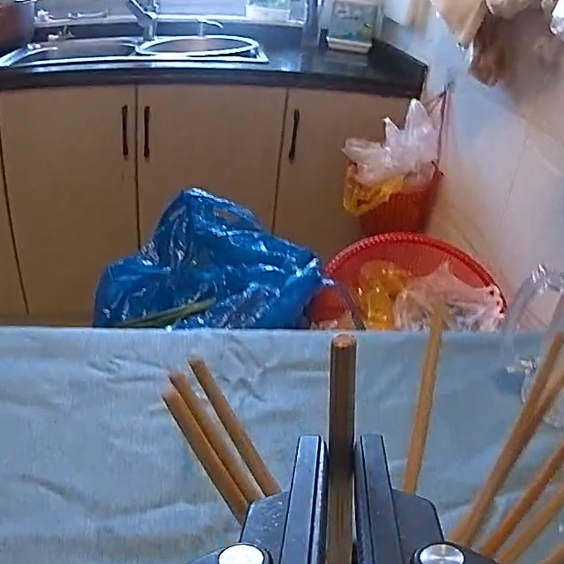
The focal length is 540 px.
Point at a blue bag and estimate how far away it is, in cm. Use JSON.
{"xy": [211, 267], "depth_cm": 80.7}
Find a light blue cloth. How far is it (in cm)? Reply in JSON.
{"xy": [25, 465], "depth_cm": 34.3}
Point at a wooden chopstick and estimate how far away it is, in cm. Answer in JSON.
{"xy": [529, 497], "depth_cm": 21.1}
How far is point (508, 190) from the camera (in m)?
0.945
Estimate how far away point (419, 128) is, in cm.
110.2
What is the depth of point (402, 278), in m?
0.944
